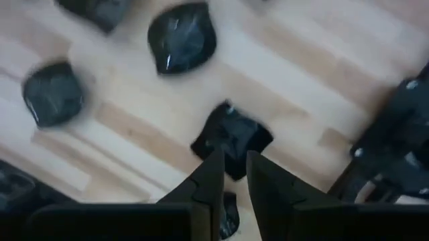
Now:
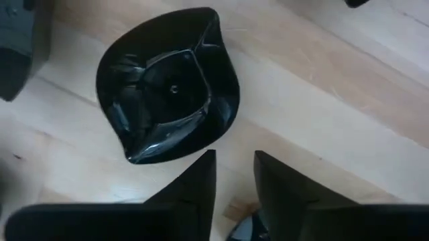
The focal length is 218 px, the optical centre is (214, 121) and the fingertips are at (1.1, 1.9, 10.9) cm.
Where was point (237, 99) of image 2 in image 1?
[215, 45]
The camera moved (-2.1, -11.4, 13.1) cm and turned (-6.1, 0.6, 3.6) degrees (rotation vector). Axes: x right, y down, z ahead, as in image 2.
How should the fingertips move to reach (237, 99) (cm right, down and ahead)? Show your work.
In image 1: (215, 45)
Lens distortion: small
With the camera's turn undone = (215, 45) rotated by (6.1, -0.6, -3.6) degrees = (207, 18)
Disparity in y = 18 - 99 = -81 px
Pixels from centre = 18 - 121 = -103 px
Depth = (focal length * move down - pixels from centre * move ahead) / disparity = (218 * (-11.4) - (-103) * 13.1) / (-81) = (-2485.2 - (-1349.3)) / (-81) = -1135.9 / (-81) = 14.0 cm
Right of the camera = (x - centre x) * depth / focal length = (237 - 214) * 14.0 / 218 = 1.5 cm
Down from the camera = (y - centre y) * depth / focal length = (99 - 121) * 14.0 / 218 = -1.4 cm
Offset = (right, down, depth) - fingertips = (1.5, -1.4, 14.0) - (1.1, 1.9, 10.9) = (0.4, -3.3, 3.1) cm
Between the fingers? no
